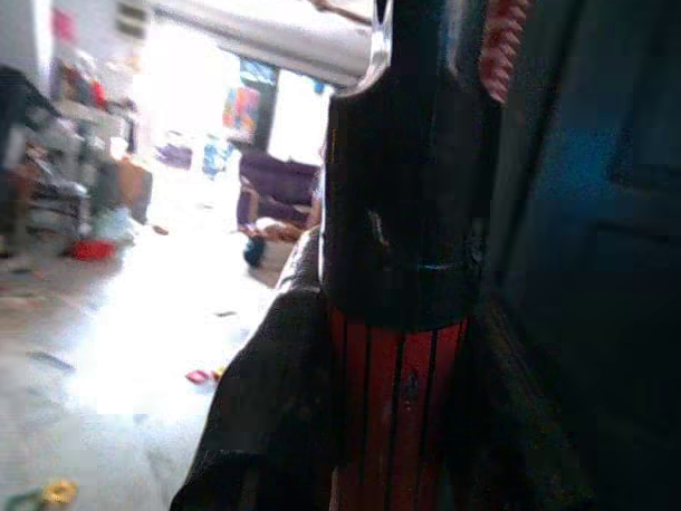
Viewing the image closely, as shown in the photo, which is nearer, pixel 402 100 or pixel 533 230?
pixel 402 100

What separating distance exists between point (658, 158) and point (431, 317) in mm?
869

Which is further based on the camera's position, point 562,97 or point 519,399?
point 562,97

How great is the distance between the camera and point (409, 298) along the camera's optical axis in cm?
6.1

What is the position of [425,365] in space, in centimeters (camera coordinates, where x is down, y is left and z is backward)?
(1.6, -1.2, -6.5)

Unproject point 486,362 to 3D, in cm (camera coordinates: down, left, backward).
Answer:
(1.5, -2.0, -6.3)

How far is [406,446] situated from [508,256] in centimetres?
79.2

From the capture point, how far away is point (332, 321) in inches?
2.66

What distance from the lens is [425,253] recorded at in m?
0.06

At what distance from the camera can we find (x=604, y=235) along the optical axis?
77.4 cm

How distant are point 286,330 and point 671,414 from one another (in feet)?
3.13

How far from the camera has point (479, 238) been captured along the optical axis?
0.06m

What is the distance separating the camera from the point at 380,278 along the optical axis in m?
0.06

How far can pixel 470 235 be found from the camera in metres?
0.06

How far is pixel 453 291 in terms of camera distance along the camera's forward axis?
0.06 m

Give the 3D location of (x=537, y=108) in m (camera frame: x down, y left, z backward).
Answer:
(-0.240, -0.322, -0.730)

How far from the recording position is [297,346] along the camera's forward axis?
0.06 metres

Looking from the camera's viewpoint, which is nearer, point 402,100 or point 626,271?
point 402,100

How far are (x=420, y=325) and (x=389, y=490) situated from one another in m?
0.03

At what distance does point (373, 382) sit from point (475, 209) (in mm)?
29

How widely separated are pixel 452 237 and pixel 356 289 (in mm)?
15
